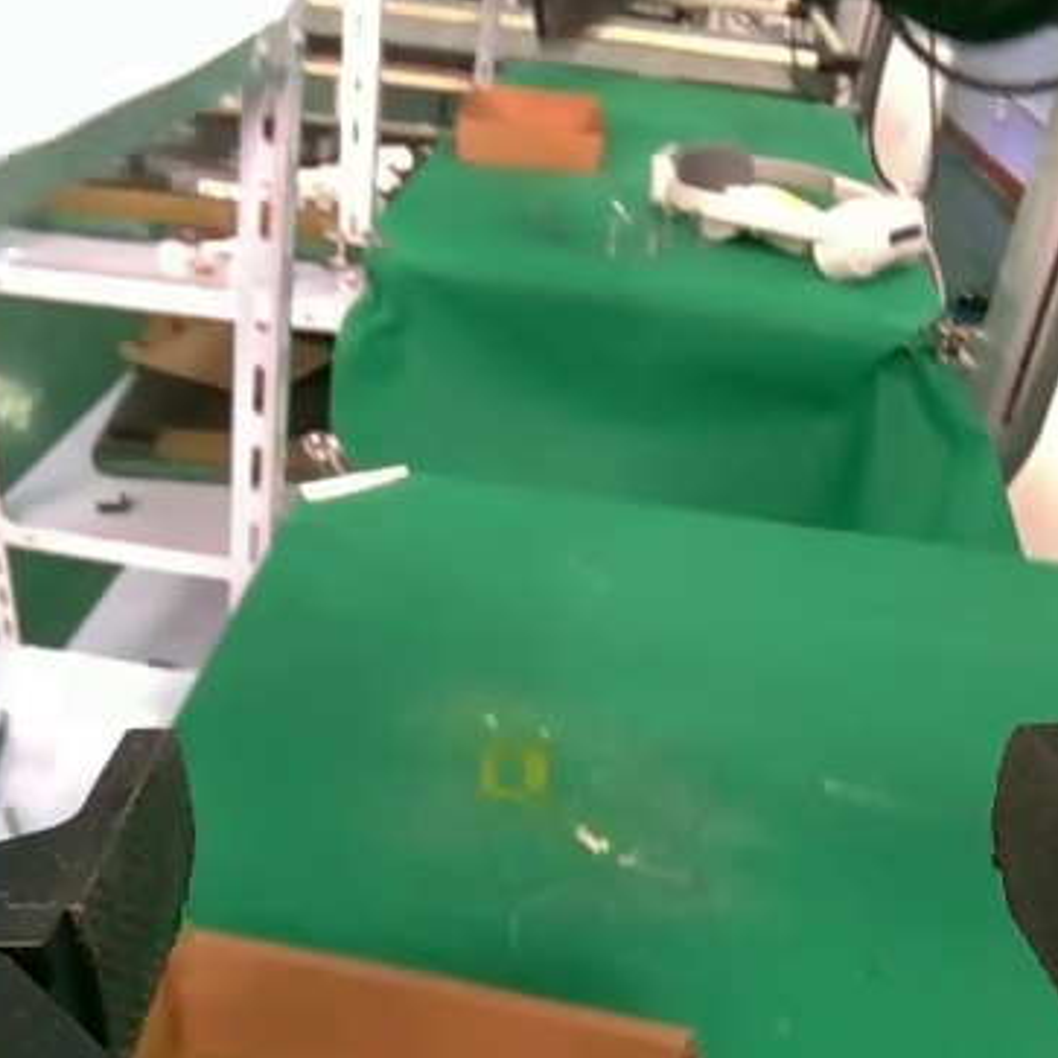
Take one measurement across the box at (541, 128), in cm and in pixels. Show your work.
Actual size ~ 17.2 cm
Edges: (458, 123), (601, 133)
Size in pixels = sqrt((601 - 458)**2 + (133 - 123)**2) = 143 px
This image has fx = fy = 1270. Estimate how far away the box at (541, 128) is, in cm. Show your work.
Distance = focal length * actual size / size in pixels = 1270 * 17.2 / 143 = 152.8 cm
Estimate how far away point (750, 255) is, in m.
1.32
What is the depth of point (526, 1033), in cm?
41.8
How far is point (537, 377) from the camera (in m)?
1.26
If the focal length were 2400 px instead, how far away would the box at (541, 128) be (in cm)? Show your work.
Distance = focal length * actual size / size in pixels = 2400 * 17.2 / 143 = 288.7 cm
